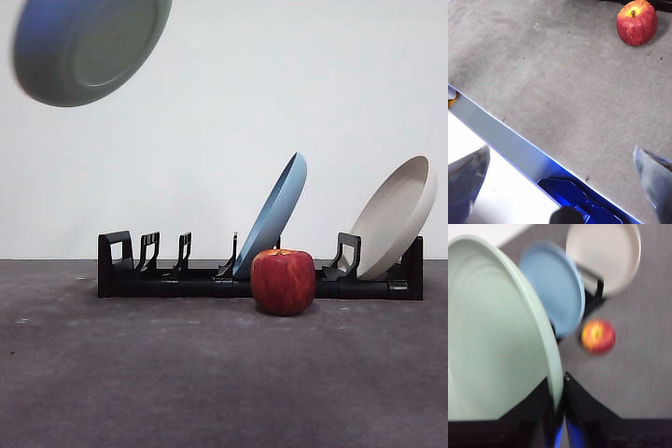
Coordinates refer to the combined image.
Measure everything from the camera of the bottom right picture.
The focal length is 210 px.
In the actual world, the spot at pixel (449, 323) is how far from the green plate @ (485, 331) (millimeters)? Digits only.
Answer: 56
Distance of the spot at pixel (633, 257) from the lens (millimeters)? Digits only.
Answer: 451
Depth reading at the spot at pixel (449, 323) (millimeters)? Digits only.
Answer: 212
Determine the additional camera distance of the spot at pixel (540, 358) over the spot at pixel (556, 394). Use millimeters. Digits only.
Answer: 36
